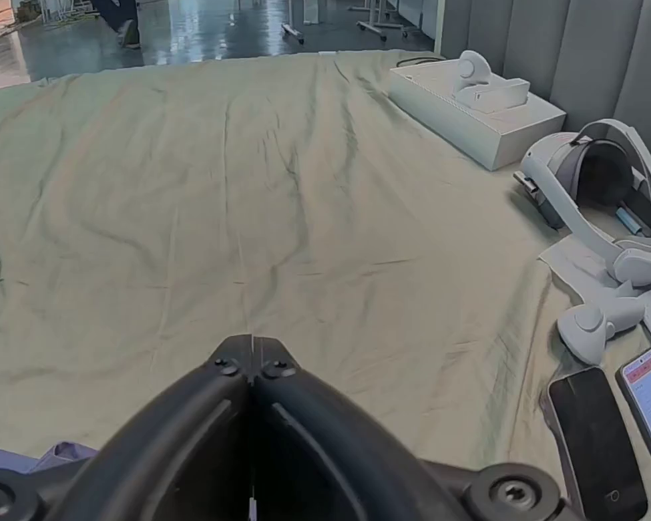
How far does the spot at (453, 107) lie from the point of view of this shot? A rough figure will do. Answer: It's roughly 57 cm from the lens.
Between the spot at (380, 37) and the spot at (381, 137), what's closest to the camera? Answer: That's the spot at (381, 137).
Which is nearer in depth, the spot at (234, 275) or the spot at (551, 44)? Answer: The spot at (234, 275), I think.
